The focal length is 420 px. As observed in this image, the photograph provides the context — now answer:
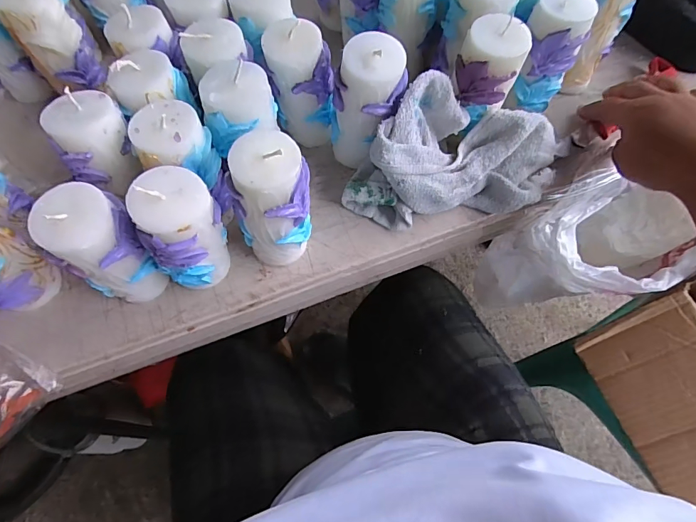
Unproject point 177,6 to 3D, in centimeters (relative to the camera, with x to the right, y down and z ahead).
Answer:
(-13.5, -20.2, 33.3)

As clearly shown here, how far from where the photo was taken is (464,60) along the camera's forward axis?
32.8 centimetres

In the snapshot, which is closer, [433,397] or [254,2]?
[254,2]

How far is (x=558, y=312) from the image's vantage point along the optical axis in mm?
1117

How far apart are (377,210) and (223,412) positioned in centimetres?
28.0

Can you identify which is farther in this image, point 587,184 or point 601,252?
point 601,252

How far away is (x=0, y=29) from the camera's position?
1.181 ft

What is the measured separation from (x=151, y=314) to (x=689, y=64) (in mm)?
588

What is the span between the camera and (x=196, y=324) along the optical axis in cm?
34.1

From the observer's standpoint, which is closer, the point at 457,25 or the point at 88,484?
the point at 457,25

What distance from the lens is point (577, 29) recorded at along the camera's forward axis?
32.9 cm

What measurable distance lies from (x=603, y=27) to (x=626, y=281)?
0.247 metres

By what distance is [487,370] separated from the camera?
1.472 feet

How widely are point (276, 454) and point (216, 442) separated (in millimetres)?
64

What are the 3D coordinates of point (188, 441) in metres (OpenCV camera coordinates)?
(-0.171, 0.193, 0.448)

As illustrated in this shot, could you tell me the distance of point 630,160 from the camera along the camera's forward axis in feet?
1.115

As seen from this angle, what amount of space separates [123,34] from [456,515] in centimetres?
38.3

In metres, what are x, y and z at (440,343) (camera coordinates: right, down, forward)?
(0.104, 0.092, 0.472)

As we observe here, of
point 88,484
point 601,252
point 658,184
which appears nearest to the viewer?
point 658,184

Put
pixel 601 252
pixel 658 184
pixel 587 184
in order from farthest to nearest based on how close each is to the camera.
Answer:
pixel 601 252
pixel 587 184
pixel 658 184

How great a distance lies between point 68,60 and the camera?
37.7cm

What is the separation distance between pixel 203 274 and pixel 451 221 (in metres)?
0.214

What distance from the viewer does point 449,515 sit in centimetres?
19.2
